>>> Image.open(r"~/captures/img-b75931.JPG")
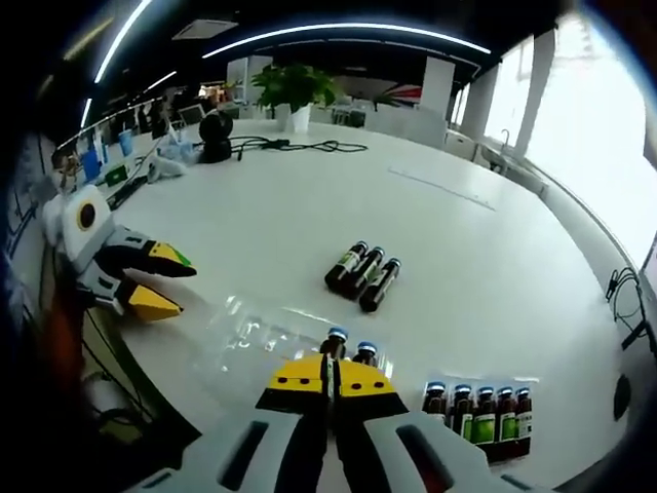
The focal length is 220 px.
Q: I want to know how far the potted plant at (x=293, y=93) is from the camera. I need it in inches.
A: About 25.3in
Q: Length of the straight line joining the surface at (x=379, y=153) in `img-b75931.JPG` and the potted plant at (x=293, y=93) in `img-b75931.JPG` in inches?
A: About 16.2in
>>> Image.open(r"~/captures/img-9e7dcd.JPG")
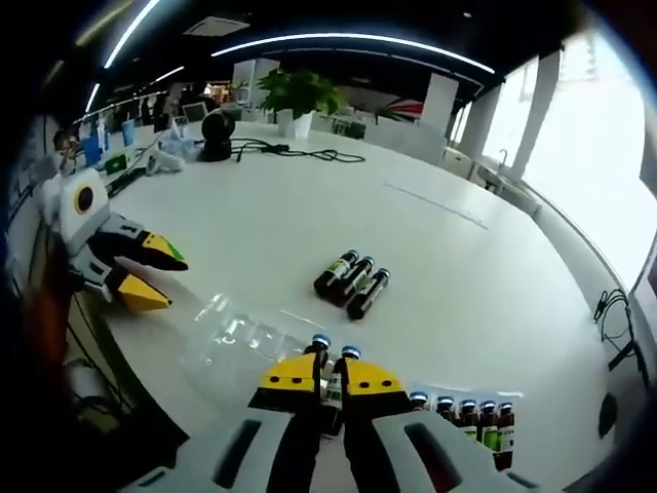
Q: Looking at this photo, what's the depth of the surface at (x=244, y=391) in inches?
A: About 4.8in
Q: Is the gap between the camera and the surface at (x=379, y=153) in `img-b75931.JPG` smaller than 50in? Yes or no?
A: Yes
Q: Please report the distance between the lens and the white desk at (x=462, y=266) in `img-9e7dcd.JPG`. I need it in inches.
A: About 11.7in
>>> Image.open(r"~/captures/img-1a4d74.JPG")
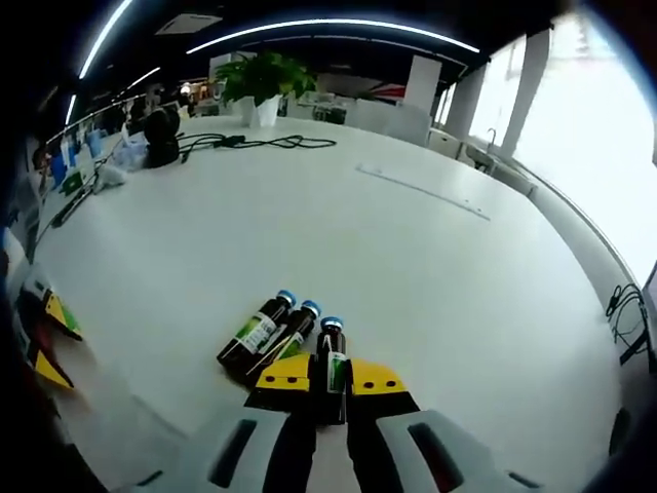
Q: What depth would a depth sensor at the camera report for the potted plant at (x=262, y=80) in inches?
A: About 20.2in
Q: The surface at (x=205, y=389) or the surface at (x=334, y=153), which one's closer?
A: The surface at (x=205, y=389)
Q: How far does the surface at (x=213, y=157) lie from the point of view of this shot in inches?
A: About 15.2in
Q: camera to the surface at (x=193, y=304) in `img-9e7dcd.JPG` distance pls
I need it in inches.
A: About 6.5in
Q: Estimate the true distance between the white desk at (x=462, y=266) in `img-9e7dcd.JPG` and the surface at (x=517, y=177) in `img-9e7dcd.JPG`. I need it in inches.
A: About 91.5in
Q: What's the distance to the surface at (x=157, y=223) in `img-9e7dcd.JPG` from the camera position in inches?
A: About 9.5in
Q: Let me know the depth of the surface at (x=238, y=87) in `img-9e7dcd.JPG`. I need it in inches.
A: About 136.6in
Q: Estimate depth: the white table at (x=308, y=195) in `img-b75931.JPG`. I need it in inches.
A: About 13.9in
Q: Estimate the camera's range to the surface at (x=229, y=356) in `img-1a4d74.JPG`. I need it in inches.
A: About 4.1in
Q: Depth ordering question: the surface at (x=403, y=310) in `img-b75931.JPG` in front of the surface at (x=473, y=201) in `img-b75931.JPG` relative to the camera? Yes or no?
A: Yes
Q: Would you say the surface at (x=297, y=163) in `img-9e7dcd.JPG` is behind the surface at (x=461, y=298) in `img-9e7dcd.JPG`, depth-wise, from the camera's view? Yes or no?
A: Yes
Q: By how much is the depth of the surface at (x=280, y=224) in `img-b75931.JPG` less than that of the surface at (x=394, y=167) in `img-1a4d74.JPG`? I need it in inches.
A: 7.4in
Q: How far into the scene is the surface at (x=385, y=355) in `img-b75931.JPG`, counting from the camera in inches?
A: About 6.3in
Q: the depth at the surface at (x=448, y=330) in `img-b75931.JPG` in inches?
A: About 7.2in
